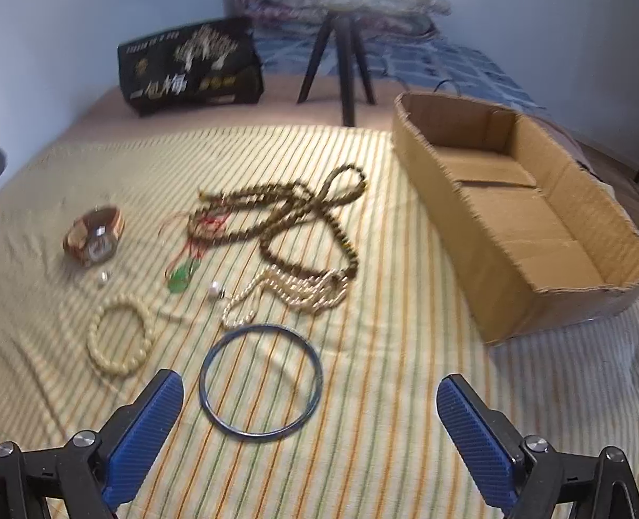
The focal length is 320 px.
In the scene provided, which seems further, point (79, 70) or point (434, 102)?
point (79, 70)

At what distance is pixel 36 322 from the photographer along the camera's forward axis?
0.189 metres

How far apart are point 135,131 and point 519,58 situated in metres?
1.737

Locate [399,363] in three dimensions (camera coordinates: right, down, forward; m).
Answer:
(0.047, 0.060, 0.178)

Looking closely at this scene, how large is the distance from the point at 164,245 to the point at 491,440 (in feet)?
0.819

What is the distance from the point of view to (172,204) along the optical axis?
0.277 meters

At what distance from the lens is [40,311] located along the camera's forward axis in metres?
0.196

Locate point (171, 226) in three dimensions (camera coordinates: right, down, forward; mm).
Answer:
(-125, -29, 255)

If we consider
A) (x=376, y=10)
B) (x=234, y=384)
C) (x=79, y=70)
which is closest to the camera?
(x=234, y=384)

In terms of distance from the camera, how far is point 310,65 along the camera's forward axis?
408mm

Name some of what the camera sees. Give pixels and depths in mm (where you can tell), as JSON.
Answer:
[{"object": "green pendant", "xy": [181, 281], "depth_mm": 217}, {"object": "cream bead bracelet", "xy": [121, 338]}, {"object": "tiny bead", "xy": [103, 276], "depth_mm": 218}, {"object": "black bag", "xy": [191, 68], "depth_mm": 405}, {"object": "blue bangle", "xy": [261, 380]}, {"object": "watch", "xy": [94, 237], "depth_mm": 225}]

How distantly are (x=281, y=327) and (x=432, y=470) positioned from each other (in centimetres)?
12.1

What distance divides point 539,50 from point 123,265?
1902 mm

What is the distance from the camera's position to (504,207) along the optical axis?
0.272 metres

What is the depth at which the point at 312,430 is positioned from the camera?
152mm

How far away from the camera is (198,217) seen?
258 mm

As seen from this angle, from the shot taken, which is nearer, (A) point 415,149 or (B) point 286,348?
(B) point 286,348

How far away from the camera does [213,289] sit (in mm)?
207
